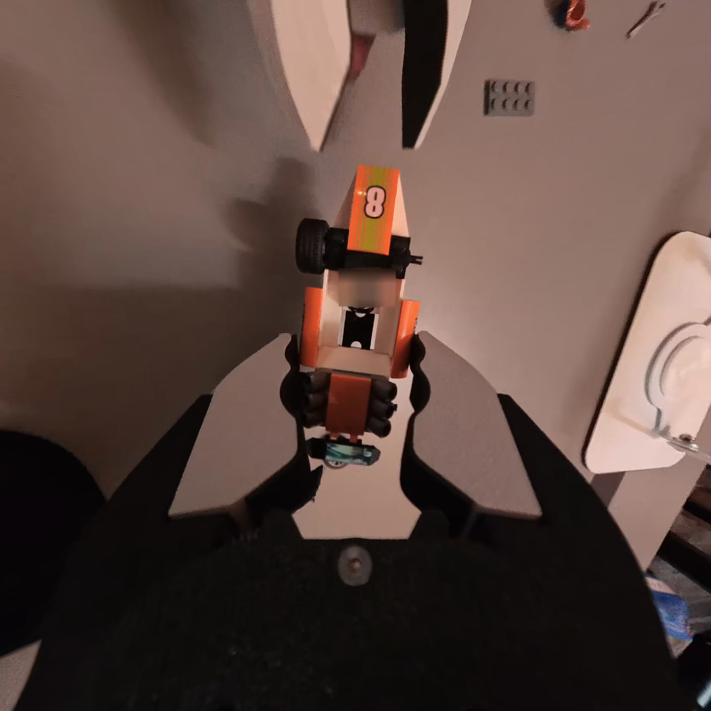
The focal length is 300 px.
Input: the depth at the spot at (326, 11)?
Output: 67 millimeters
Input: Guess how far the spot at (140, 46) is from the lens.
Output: 126 millimeters
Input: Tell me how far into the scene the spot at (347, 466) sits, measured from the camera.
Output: 214 millimeters
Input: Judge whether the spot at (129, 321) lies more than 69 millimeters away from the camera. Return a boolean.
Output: true
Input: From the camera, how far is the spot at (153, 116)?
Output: 133 millimeters
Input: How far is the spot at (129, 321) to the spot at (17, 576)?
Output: 140 millimeters
